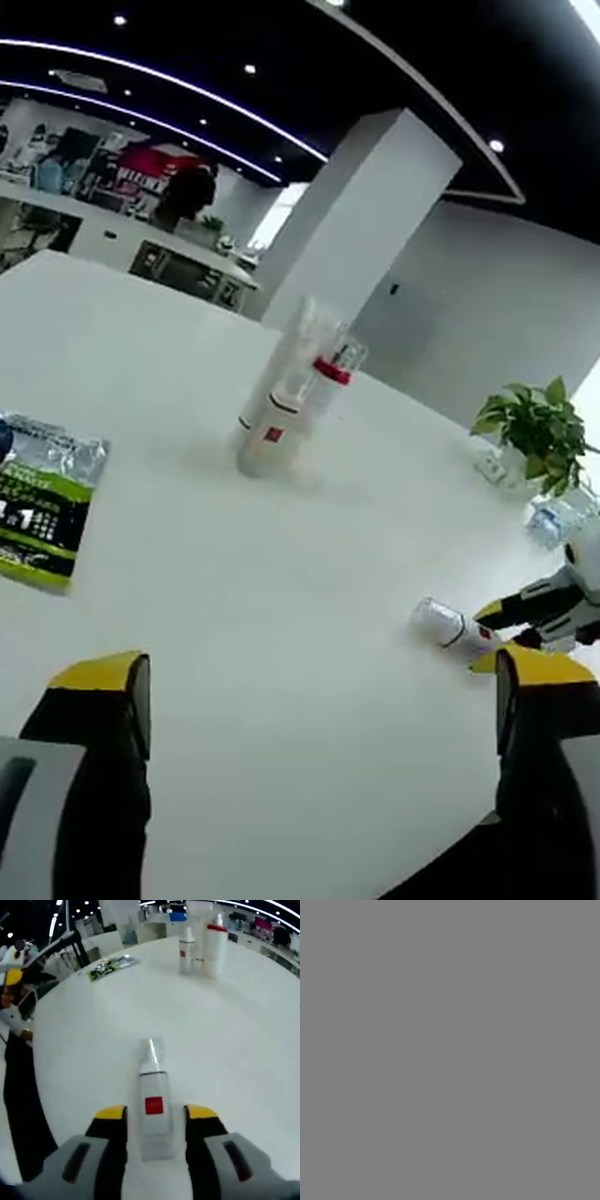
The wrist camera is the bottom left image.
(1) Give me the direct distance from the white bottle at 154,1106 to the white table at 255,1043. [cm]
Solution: 16.7 cm
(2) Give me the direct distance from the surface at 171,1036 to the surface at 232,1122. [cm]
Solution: 13.2 cm
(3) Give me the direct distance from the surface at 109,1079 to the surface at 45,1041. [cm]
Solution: 19.1 cm
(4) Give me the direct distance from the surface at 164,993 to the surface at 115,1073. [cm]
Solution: 16.5 cm
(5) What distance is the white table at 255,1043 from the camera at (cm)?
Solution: 14.5 cm
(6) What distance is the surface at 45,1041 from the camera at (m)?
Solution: 0.212 m
